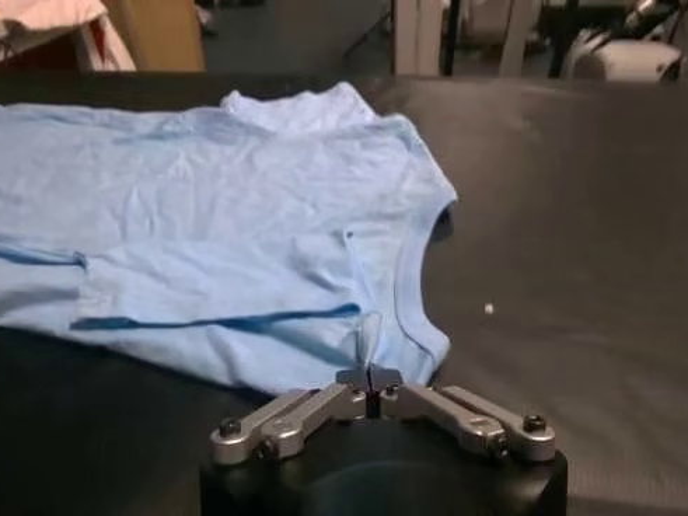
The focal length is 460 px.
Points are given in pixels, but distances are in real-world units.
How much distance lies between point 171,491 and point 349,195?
244mm

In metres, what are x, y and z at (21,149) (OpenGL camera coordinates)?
(-0.322, 0.108, -0.459)

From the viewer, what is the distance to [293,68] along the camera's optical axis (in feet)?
10.147

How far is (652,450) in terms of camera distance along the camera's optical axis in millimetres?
212

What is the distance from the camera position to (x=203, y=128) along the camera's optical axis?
18.58 inches

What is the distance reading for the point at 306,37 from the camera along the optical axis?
3.585 meters

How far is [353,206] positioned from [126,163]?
0.225 metres

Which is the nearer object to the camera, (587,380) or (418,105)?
(587,380)

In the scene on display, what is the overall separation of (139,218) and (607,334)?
1.108 feet

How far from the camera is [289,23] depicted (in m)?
3.899

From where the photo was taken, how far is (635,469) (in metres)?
0.206

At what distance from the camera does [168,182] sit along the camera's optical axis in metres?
0.401

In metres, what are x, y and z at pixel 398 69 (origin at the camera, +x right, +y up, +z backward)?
(0.147, 0.506, -1.246)

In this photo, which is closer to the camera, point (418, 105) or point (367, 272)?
point (367, 272)

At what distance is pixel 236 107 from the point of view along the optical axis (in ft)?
1.577

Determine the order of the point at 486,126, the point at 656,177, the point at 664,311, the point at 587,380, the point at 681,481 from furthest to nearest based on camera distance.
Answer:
the point at 486,126 → the point at 656,177 → the point at 664,311 → the point at 587,380 → the point at 681,481

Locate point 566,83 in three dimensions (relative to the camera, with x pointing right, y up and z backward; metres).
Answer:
(0.269, 0.210, -0.555)

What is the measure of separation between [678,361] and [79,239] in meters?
0.399

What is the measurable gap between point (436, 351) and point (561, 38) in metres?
2.272

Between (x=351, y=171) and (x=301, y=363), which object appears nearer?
(x=301, y=363)

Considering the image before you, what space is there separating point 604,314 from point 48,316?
13.45 inches

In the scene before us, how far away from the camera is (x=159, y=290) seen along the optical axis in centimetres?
29.4

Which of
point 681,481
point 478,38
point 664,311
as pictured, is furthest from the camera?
point 478,38
